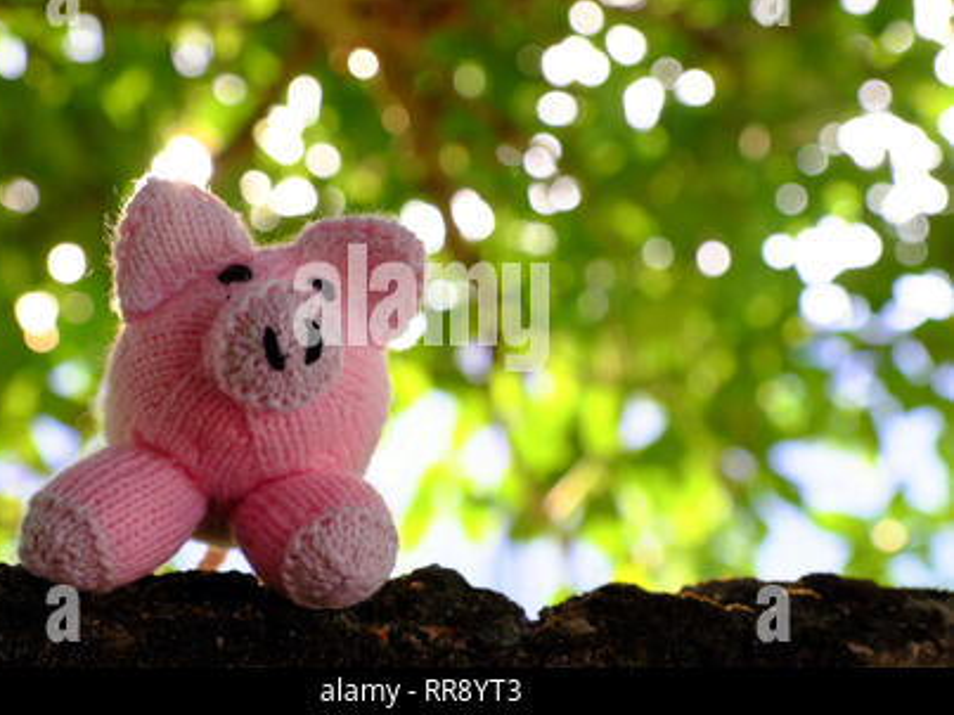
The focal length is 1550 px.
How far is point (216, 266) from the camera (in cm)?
37.9
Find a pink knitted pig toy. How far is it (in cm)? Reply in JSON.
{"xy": [237, 406], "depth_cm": 35.9}
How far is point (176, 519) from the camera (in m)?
0.36
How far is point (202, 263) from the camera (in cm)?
37.9
